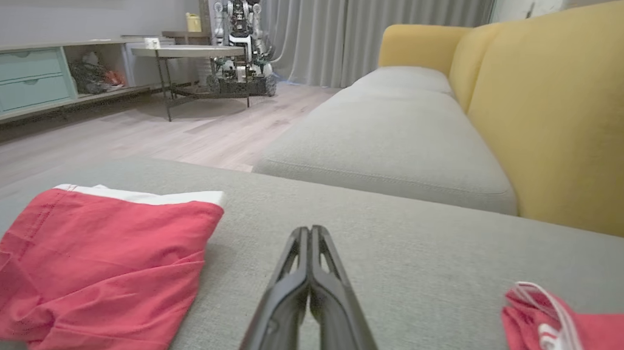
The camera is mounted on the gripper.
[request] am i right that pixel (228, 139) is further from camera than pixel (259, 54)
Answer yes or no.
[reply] no
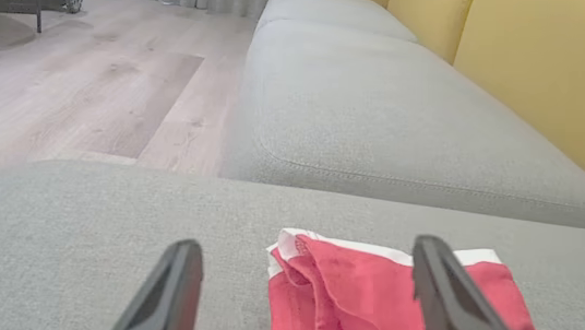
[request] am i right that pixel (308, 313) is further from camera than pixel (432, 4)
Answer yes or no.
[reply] no
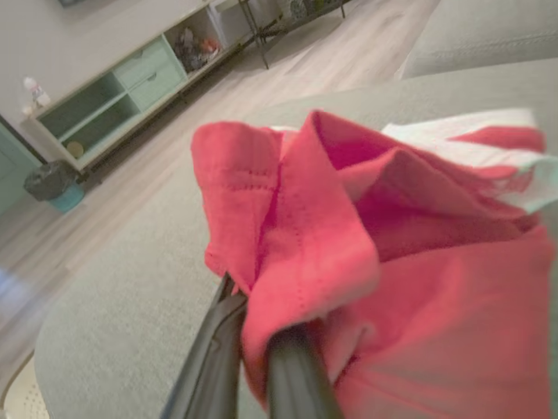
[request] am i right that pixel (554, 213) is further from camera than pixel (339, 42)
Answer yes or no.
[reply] no
